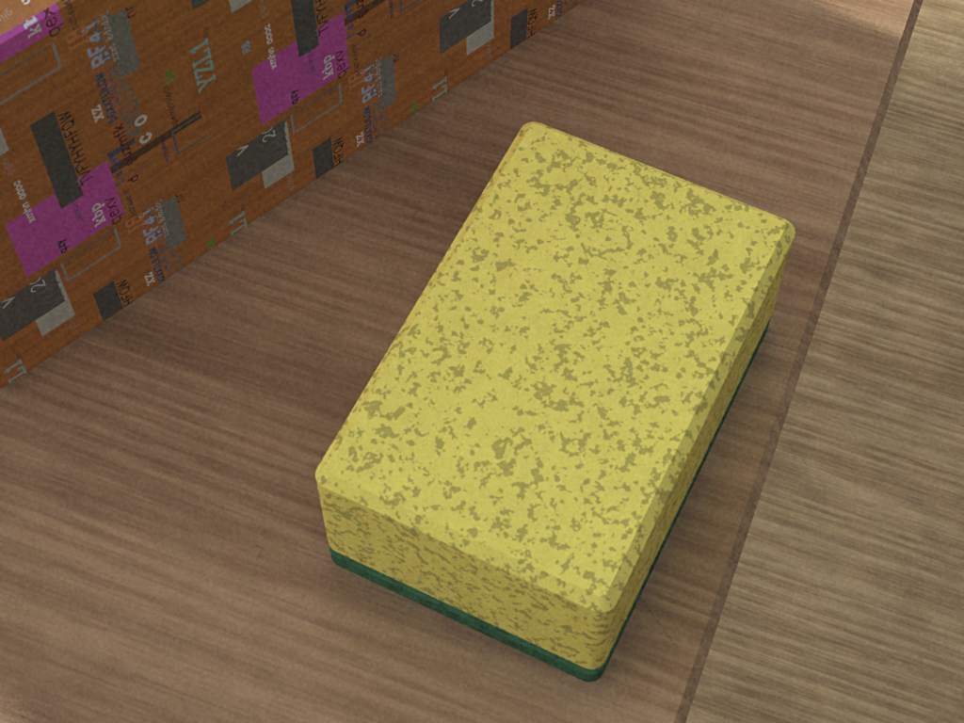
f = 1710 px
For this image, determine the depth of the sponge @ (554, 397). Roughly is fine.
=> roughly 30 cm
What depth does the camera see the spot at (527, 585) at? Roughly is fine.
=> roughly 29 cm
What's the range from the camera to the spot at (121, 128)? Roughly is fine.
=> roughly 31 cm
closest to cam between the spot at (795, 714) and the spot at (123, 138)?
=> the spot at (123, 138)
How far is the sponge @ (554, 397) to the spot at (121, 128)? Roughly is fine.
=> roughly 9 cm
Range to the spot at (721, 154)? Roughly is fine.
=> roughly 37 cm
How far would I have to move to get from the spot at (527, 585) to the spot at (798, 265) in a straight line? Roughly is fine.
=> roughly 11 cm
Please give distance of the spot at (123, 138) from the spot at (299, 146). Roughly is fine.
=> roughly 5 cm
